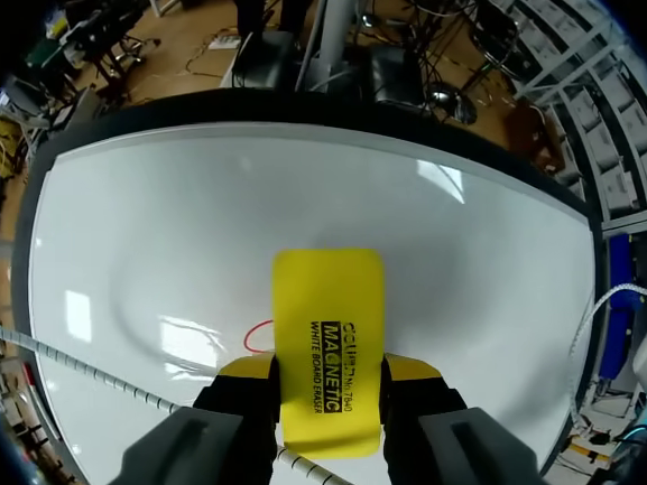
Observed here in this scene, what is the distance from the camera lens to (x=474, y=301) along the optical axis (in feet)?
0.537

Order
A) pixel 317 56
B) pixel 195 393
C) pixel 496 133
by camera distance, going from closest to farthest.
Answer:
pixel 195 393 → pixel 317 56 → pixel 496 133

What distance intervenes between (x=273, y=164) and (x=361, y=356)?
14.1cm

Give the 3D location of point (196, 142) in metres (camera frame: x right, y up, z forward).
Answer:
(-0.104, 0.083, 0.163)

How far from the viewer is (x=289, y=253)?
9.5 centimetres

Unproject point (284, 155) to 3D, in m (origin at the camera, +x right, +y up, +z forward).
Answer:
(-0.029, 0.066, 0.167)

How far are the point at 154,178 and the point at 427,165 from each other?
22.9 centimetres

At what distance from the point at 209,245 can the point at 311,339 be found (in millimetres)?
105

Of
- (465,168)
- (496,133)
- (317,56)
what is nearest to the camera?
(465,168)

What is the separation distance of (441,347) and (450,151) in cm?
17.2

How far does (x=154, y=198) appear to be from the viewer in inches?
5.99

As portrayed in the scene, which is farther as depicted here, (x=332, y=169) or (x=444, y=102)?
(x=444, y=102)

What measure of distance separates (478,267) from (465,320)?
0.153 feet

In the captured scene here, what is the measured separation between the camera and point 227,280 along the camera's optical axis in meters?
0.149

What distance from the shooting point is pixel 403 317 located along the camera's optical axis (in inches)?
6.14

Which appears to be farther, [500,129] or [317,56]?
[500,129]

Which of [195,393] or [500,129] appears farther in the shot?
[500,129]

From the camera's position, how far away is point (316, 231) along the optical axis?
0.160 metres

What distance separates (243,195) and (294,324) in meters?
0.106

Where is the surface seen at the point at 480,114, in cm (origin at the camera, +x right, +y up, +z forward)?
(102.8, 86.8, 114.4)

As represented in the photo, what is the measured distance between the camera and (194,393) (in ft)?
0.430

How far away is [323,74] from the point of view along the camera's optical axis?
729 mm

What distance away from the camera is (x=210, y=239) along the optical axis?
0.152 meters
